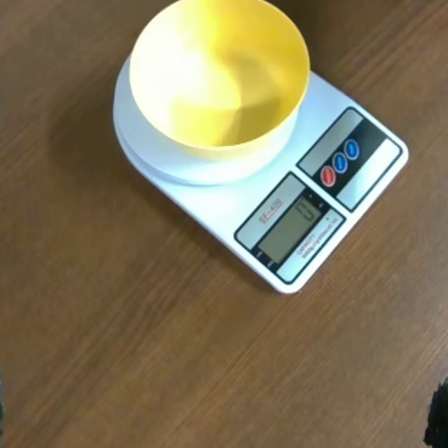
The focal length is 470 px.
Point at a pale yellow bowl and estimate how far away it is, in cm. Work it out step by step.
Position in the image: (219, 63)
Edges: (138, 41), (299, 104)
Apparent size = √((299 − 138)² + (104 − 41)²) = 173 px
Physical size ≈ 11.8 cm
Distance from the camera = focal length × physical size ÷ apparent size = 470 × 11.8 ÷ 173 = 32.1 cm
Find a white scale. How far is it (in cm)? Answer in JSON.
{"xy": [281, 201], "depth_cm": 34.8}
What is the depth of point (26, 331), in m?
0.352
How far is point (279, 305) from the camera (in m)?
0.349
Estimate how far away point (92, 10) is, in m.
0.429
